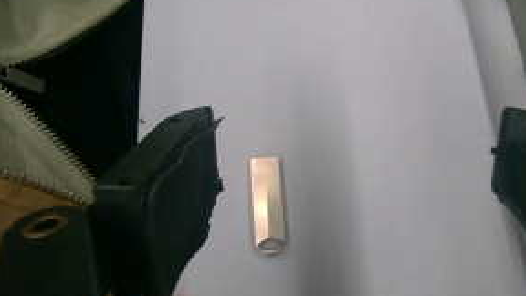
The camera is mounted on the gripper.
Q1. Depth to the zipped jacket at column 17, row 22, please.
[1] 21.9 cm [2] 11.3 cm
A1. [1] 21.9 cm

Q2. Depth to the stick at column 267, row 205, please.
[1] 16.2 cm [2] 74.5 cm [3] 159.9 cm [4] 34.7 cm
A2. [1] 16.2 cm

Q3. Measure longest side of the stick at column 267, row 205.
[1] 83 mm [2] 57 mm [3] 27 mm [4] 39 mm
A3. [4] 39 mm

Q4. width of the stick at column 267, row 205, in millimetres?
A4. 13 mm

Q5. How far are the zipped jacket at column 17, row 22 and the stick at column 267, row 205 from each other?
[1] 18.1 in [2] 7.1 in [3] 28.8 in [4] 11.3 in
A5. [2] 7.1 in

